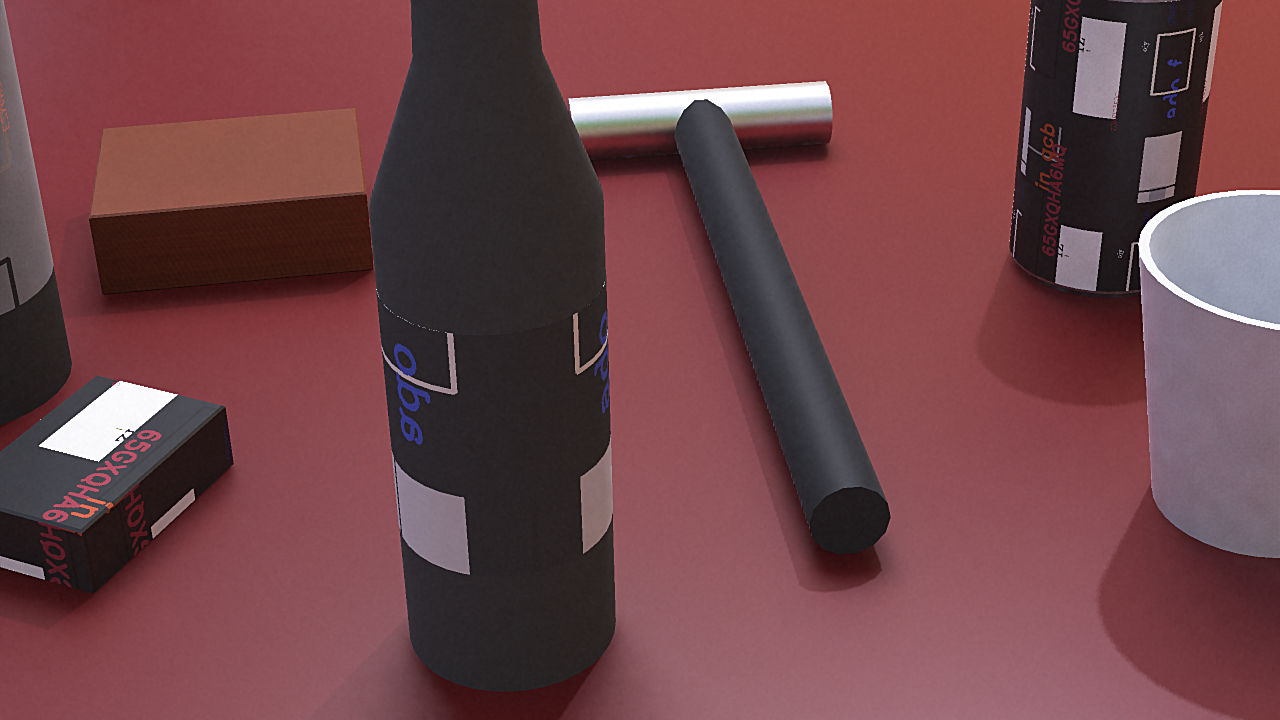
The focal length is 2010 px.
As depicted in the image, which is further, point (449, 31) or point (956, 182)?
point (956, 182)

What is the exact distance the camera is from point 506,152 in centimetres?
48.5

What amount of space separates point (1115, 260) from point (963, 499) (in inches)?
5.67

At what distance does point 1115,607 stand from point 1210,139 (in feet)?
1.108

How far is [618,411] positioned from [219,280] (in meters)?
0.179

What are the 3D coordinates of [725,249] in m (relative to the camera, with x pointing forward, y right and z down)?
(0.740, 0.031, -0.041)

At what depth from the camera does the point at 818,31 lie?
0.974 metres

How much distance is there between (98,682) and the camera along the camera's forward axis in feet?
1.856

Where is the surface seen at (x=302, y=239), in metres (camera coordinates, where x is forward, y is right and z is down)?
(0.760, -0.128, -0.046)

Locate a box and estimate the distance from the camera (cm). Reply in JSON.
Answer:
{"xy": [105, 479], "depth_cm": 61.1}

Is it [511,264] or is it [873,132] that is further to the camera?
[873,132]

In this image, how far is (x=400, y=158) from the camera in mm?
493

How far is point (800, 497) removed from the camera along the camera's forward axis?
614mm

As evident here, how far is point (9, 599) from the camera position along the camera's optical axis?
599 millimetres

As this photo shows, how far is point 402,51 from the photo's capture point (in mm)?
961

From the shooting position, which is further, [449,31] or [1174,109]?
[1174,109]

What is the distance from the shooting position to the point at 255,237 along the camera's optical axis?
75.7 cm

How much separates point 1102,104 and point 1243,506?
0.171 m
